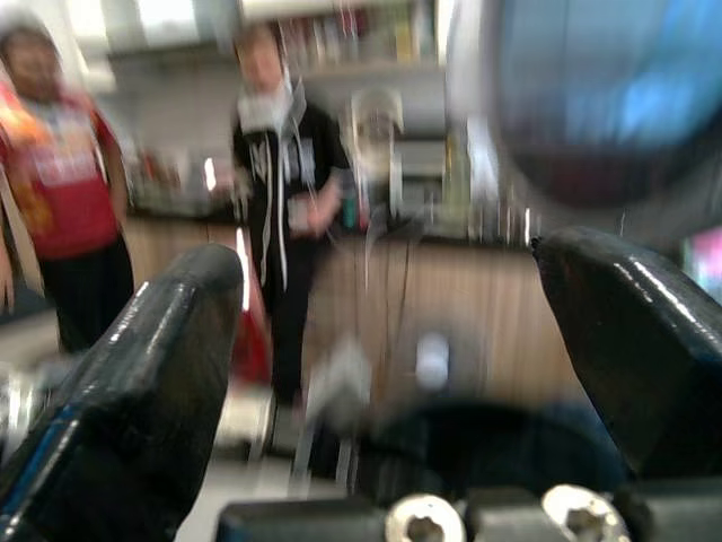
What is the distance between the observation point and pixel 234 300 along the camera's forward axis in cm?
8.7

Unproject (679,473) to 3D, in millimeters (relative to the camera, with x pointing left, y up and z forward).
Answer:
(-46, -30, 66)

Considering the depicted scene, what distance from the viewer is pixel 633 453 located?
0.074m

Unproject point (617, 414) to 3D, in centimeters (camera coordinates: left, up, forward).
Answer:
(-4.4, -2.6, 7.7)

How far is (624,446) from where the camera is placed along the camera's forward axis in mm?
77

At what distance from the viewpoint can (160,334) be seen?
65mm

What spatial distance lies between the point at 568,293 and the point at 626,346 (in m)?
0.020

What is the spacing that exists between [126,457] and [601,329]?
7.9 centimetres

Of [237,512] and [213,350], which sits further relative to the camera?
[213,350]

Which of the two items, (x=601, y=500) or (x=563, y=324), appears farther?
(x=563, y=324)

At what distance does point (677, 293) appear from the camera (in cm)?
6.9

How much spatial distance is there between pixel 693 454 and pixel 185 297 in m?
0.078

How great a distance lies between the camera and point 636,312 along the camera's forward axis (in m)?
0.071

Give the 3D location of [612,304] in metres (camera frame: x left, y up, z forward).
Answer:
(-0.042, -0.007, 0.076)

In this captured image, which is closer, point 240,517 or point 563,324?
point 240,517

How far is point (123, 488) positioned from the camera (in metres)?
0.066

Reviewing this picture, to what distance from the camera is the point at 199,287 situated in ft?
0.239

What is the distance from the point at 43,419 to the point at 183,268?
29 mm

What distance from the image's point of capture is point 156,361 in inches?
2.47

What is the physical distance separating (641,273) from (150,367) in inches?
2.99
